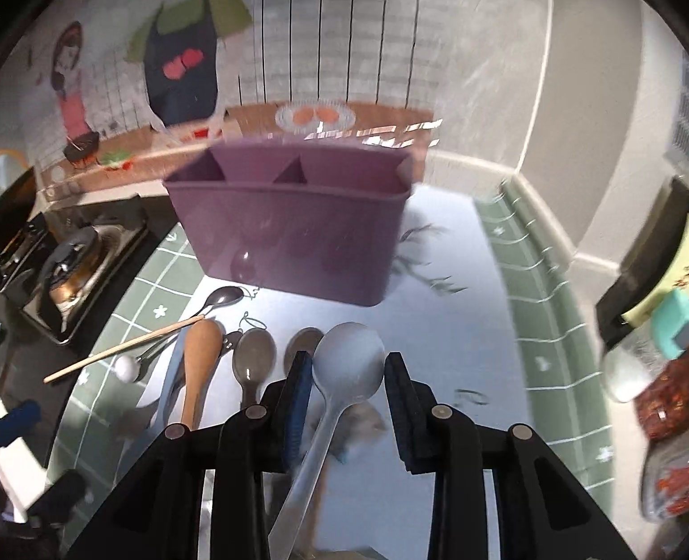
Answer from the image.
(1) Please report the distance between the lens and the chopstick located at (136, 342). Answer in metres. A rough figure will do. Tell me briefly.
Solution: Looks like 0.19m.
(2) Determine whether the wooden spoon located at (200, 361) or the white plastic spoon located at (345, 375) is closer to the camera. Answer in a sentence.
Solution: The closer one is the white plastic spoon.
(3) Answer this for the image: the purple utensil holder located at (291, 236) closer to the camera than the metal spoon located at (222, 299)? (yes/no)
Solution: yes
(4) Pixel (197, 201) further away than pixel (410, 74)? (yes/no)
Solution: no
